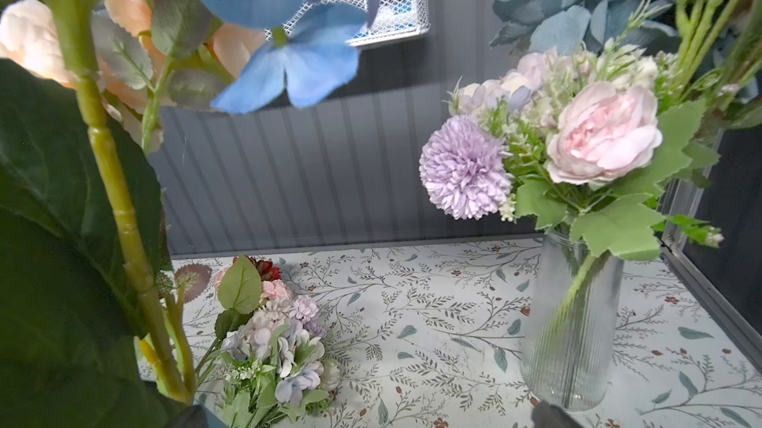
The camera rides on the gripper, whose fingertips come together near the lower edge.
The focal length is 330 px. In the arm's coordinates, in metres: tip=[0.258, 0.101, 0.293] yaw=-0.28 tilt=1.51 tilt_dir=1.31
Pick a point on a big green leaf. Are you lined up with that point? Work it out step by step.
Big green leaf: pixel (2, 130)
Spot straight below the gripper: below the picture
Gap right in the picture ~ -0.110 m
Gap up in the picture ~ 0.057 m
Picture right, in the arm's axes = (cos(yaw), sin(yaw)) = (cos(-0.28), sin(-0.28)) = (0.961, -0.276)
Picture up, in the arm's axes = (-sin(yaw), cos(yaw)) = (0.276, 0.961)
Move = gap right * picture right + gap up * picture up = -0.110 * (0.961, -0.276) + 0.057 * (0.276, 0.961) = (-0.090, 0.085) m
Target = tip + move = (0.258, 0.101) + (-0.090, 0.085) = (0.168, 0.186) m
Distance to move = sqrt((-0.090)**2 + 0.085**2) = 0.124 m
Lined up (within 0.02 m)? 0.124 >= 0.02, so no
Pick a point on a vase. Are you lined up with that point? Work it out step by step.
Vase: pixel (573, 311)
Spot straight below the gripper: below the picture
Gap right in the picture ~ 0.165 m
Gap up in the picture ~ 0.174 m
Picture right, in the arm's axes = (cos(yaw), sin(yaw)) = (cos(-0.28), sin(-0.28)) = (0.961, -0.276)
Picture up, in the arm's axes = (-sin(yaw), cos(yaw)) = (0.276, 0.961)
Move = gap right * picture right + gap up * picture up = 0.165 * (0.961, -0.276) + 0.174 * (0.276, 0.961) = (0.207, 0.122) m
Target = tip + move = (0.258, 0.101) + (0.207, 0.122) = (0.465, 0.223) m
Distance to move = sqrt(0.207**2 + 0.122**2) = 0.240 m
Lined up (within 0.02 m)? 0.240 >= 0.02, so no
